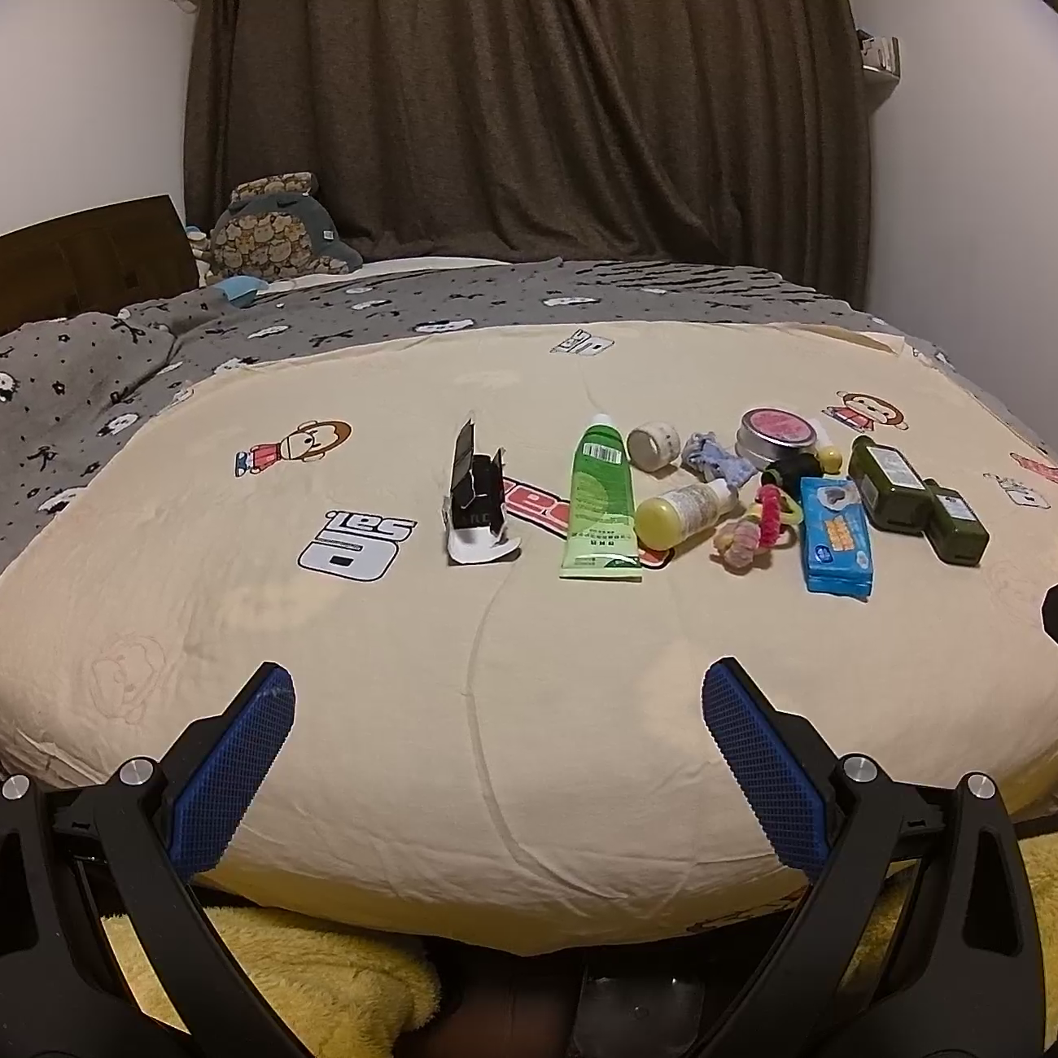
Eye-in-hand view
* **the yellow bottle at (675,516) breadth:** 1.1 inches
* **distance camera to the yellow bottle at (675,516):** 10.5 inches
